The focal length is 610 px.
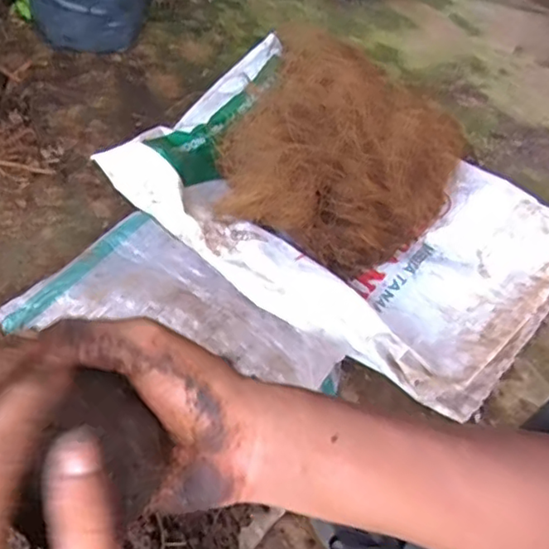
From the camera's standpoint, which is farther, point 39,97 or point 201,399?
point 39,97

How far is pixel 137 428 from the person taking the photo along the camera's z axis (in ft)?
0.794

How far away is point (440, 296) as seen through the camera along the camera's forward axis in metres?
0.705

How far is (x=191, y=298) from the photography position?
2.144 feet

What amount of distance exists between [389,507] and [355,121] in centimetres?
42.6

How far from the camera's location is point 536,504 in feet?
0.973

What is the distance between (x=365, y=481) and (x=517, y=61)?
79.4 centimetres

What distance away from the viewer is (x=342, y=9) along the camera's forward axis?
35.76 inches

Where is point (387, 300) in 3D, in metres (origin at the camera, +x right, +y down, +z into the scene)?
(0.125, 0.028, 0.687)

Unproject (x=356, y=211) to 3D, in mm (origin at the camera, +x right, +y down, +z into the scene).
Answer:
(85, -65, 640)

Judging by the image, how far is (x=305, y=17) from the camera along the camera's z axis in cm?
88.3

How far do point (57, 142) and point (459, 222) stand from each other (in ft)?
1.613

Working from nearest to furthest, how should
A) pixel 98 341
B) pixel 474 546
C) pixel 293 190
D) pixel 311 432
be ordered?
pixel 98 341 → pixel 311 432 → pixel 474 546 → pixel 293 190

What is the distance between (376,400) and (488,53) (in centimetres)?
55.1

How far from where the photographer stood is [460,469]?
289mm

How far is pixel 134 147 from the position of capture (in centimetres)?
66.4

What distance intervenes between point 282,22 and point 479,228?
409mm

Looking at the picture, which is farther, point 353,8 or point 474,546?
point 353,8

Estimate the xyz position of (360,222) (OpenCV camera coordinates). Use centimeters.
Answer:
(9.1, -5.5, 65.1)

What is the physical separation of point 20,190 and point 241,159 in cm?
27.1

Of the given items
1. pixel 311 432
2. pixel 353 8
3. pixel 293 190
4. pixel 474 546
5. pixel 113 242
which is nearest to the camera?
pixel 311 432

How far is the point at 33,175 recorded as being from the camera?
2.304 feet
